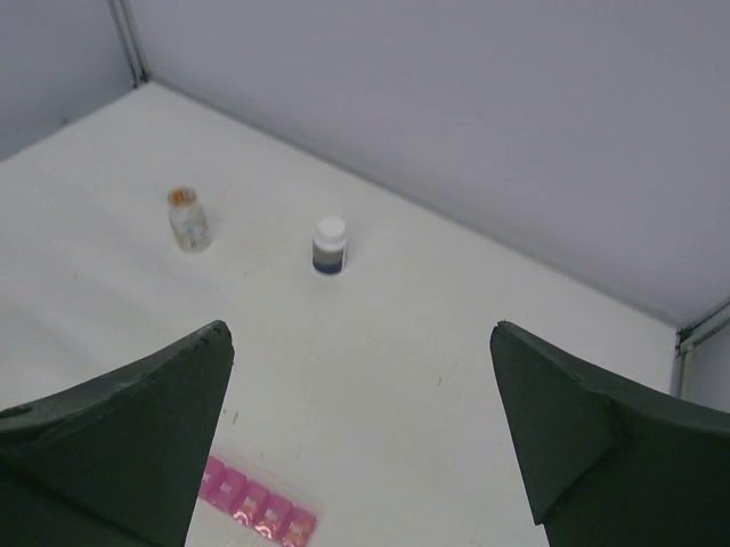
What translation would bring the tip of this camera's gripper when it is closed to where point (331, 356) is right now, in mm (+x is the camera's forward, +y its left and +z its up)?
(444, 46, -89)

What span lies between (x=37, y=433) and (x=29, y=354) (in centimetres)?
62.1

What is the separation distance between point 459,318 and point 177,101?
2.359 ft

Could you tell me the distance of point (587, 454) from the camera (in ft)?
0.28

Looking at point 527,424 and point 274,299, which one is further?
point 274,299

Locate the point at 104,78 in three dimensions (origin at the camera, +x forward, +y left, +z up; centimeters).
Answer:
(93.7, 56.0, 42.4)

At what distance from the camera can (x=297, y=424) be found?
21.06 inches

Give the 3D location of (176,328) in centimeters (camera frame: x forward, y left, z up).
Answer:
(59.3, 25.6, -7.0)

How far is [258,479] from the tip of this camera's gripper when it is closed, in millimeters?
420

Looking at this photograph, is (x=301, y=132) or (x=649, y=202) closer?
(x=649, y=202)

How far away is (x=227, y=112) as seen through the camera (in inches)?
35.69

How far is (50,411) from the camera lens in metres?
0.07

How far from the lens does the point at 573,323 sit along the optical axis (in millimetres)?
669

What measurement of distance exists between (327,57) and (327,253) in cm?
34.3

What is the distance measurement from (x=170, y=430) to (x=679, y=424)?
0.10 metres

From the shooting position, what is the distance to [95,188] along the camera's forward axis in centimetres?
73.3

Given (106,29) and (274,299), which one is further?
(106,29)

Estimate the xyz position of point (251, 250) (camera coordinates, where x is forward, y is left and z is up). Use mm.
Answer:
(689, 179, 41)

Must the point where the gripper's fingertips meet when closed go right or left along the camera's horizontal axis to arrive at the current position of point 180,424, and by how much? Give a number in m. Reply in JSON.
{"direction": "left", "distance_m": 0.044}

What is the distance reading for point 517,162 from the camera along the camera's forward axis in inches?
26.78

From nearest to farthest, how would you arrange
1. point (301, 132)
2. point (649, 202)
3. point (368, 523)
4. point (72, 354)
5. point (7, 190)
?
point (368, 523) → point (72, 354) → point (649, 202) → point (7, 190) → point (301, 132)

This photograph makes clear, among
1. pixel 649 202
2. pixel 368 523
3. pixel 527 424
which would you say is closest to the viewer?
pixel 527 424

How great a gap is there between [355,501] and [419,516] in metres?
0.07

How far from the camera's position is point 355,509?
0.49 m

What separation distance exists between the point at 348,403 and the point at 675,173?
0.52 m

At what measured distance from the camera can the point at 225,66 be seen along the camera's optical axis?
0.86m

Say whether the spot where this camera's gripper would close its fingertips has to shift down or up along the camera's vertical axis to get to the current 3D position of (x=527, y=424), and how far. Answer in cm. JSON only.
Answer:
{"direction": "down", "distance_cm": 2.1}
